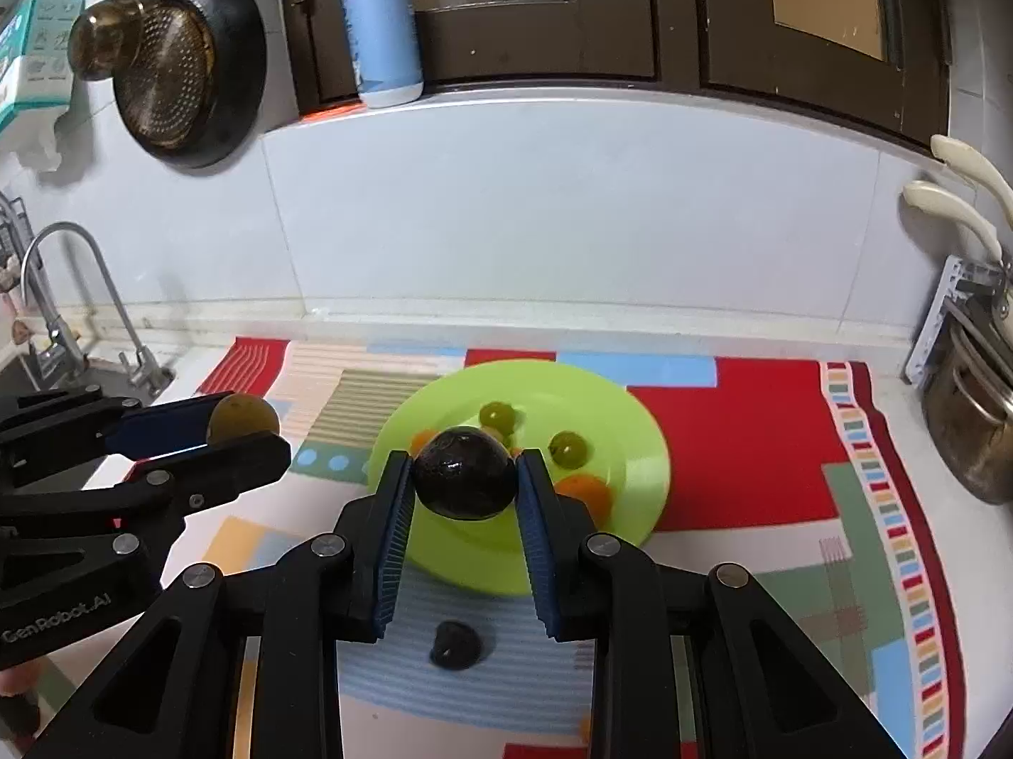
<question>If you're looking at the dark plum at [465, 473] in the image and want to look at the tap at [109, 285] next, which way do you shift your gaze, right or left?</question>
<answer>left</answer>
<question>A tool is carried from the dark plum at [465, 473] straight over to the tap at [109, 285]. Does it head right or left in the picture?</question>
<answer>left</answer>
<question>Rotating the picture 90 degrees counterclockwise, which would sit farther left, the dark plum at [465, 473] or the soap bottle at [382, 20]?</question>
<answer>the soap bottle</answer>
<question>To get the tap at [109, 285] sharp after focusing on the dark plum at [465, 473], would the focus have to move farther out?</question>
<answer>yes</answer>
